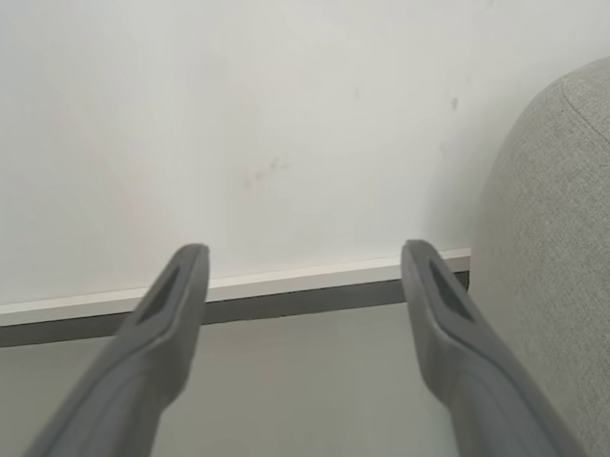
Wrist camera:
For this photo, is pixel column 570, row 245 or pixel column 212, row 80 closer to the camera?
Pixel column 570, row 245.
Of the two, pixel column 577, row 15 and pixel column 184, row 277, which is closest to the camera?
Pixel column 184, row 277.
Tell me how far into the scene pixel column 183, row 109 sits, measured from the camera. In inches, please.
17.5 inches.
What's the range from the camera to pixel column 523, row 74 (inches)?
16.6 inches.
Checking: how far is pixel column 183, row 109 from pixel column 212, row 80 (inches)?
1.5 inches.
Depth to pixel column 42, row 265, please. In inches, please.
21.9 inches.
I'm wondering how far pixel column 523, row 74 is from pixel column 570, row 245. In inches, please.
9.4 inches.
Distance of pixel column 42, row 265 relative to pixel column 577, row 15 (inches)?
23.1 inches.
